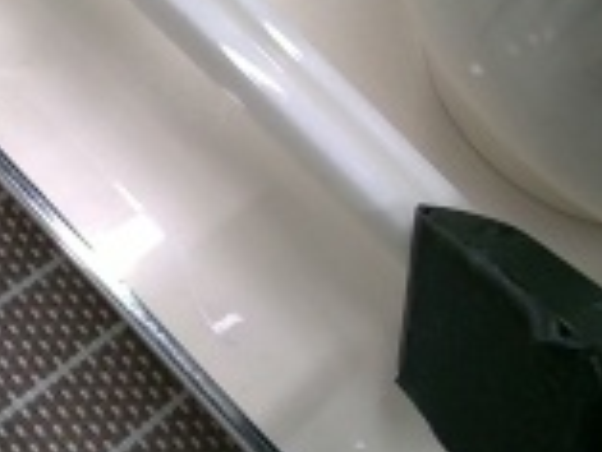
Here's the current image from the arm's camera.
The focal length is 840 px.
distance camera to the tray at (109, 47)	0.130 m
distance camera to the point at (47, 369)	0.105 m
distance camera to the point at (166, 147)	0.126 m
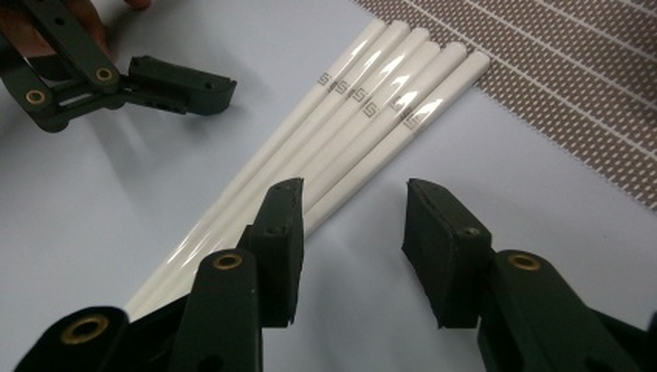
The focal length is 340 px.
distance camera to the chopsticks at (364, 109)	0.125 m
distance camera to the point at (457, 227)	0.069 m
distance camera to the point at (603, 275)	0.094 m
